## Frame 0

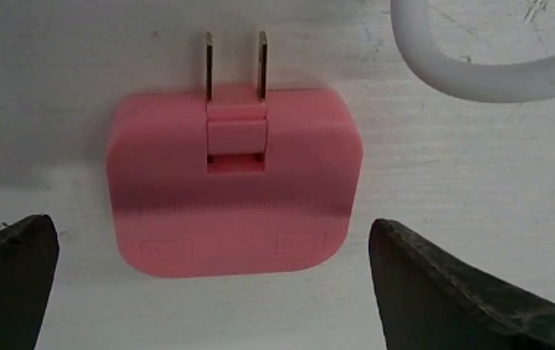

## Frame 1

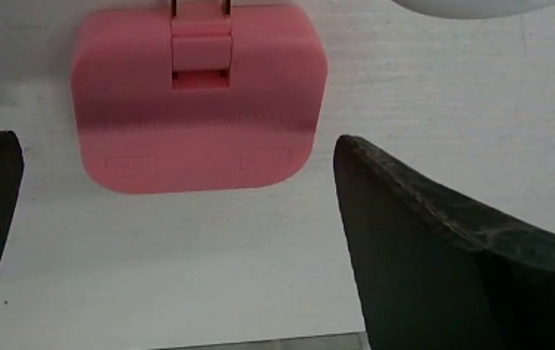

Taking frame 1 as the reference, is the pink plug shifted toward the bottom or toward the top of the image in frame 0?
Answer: toward the bottom
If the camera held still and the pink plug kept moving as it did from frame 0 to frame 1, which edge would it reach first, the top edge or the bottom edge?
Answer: the top edge
